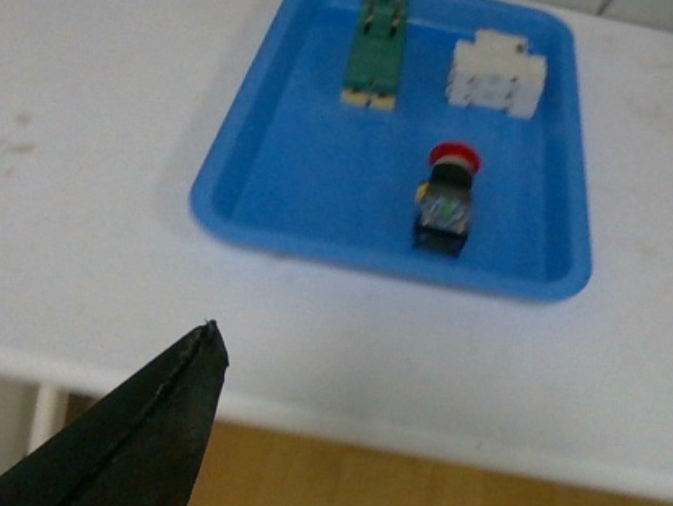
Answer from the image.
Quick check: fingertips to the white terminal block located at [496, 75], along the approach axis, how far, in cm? 41.6 cm
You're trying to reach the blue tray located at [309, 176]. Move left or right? Left
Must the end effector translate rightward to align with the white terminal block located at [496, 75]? Yep
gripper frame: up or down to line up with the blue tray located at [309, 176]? Down
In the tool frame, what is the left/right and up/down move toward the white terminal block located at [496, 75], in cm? Right 5.3 cm, down 10.6 cm
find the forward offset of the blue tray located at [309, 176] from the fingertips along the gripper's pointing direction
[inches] 13.0 in
